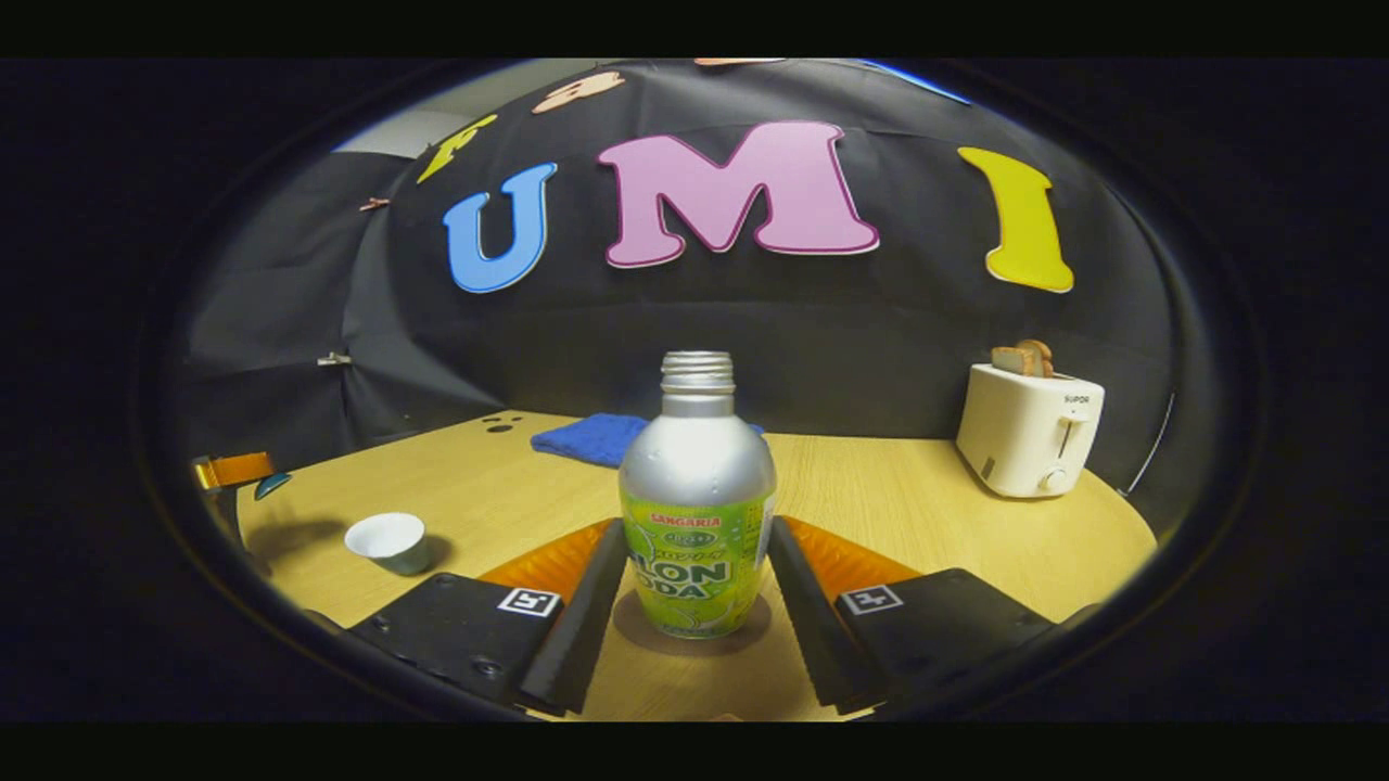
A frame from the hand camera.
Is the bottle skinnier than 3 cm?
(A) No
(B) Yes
A
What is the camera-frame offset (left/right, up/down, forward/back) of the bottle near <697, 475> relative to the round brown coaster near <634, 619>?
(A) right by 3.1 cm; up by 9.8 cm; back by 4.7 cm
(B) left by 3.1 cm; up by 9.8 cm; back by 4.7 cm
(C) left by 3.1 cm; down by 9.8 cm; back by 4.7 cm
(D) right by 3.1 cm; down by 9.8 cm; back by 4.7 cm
A
